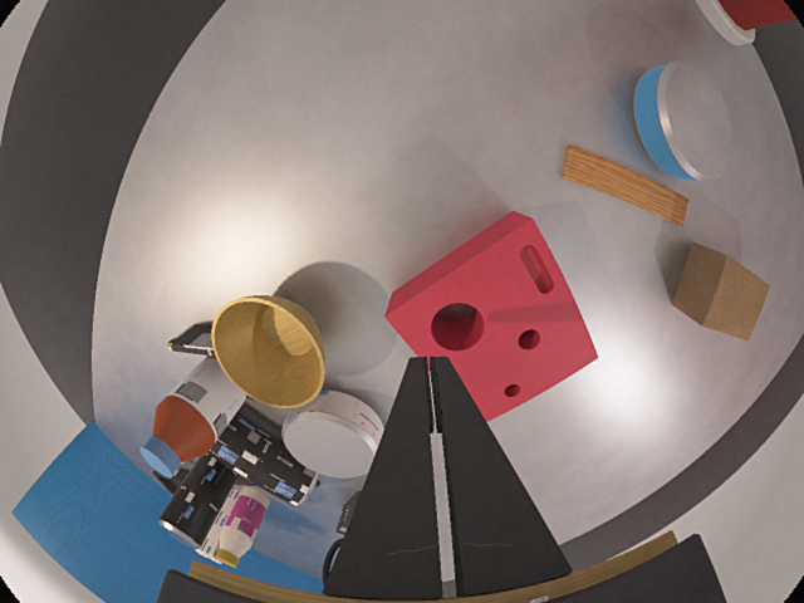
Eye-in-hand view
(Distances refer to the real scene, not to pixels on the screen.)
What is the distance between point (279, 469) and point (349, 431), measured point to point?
10.2 centimetres
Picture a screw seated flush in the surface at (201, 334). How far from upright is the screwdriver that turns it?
90°
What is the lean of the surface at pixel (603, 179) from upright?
90°
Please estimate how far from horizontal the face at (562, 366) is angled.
0°
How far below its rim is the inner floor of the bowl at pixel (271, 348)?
4.0 centimetres
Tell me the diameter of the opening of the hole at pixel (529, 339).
1.4 centimetres
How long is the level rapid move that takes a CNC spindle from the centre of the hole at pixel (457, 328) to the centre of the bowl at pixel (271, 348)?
12.3 centimetres
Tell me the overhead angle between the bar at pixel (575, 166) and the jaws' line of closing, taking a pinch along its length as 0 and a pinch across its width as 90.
9°
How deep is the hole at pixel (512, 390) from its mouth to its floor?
0.9 centimetres
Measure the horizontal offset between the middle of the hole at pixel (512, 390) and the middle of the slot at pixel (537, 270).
8.0 centimetres
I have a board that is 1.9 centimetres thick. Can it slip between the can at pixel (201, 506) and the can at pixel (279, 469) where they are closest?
Yes
